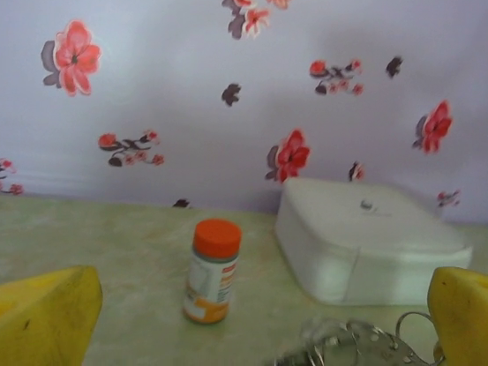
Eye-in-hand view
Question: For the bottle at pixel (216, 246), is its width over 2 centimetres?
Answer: yes

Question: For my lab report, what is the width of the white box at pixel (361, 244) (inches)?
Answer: ~11.3 inches

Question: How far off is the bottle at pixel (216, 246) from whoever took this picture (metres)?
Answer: ~0.357 metres

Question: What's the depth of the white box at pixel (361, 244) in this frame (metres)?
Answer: ~0.446 metres

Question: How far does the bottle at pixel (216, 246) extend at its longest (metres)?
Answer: ~0.116 metres

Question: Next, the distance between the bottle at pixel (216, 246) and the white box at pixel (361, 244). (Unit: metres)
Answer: ~0.198 metres

